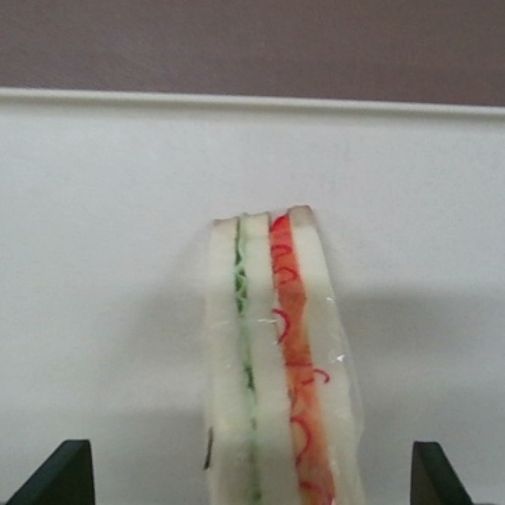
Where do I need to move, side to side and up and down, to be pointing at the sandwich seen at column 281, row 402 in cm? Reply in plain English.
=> The horizontal and vertical correction to target the sandwich seen at column 281, row 402 is 0.7 cm right and 0.8 cm up.
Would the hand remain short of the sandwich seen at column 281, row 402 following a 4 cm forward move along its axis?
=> No
